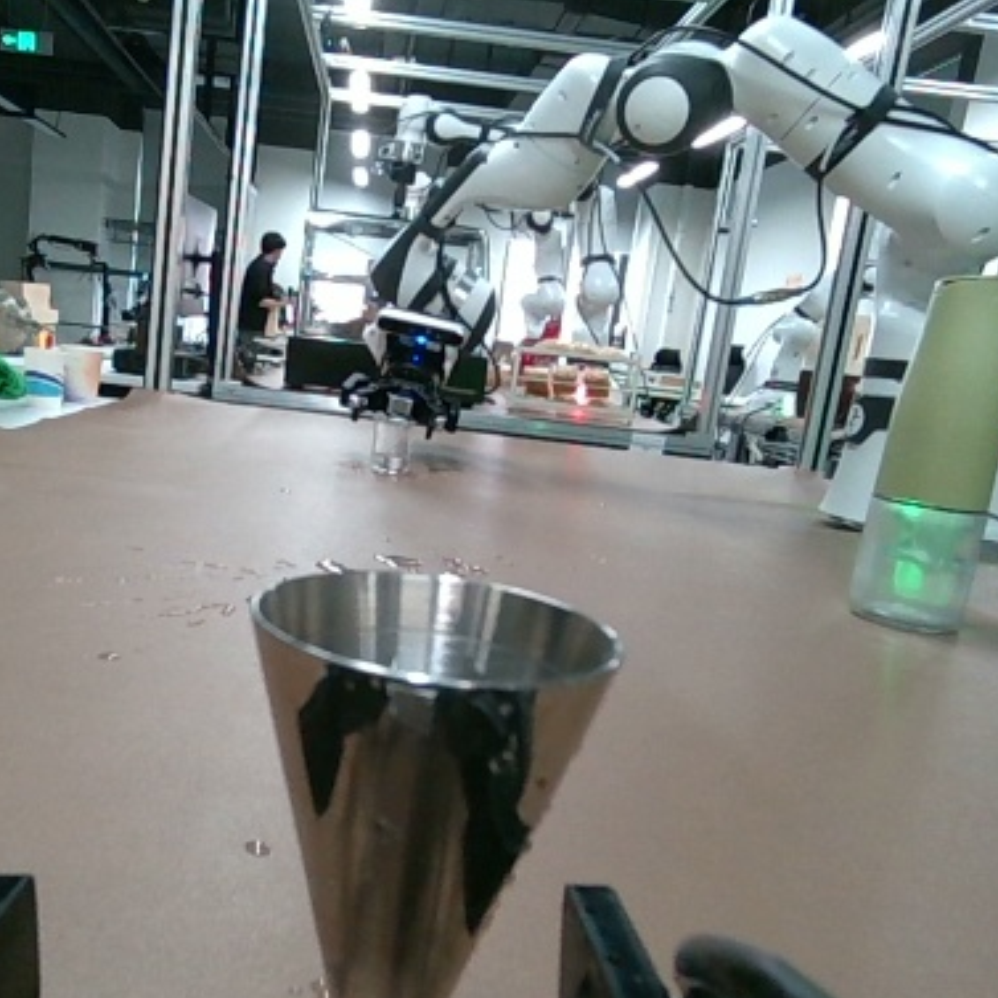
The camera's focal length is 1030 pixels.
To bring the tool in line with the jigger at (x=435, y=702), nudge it right.
